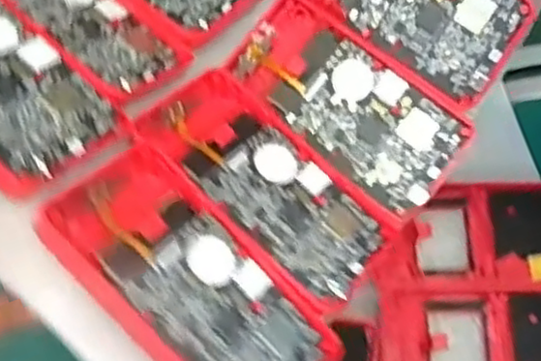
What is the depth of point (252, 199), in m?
0.309
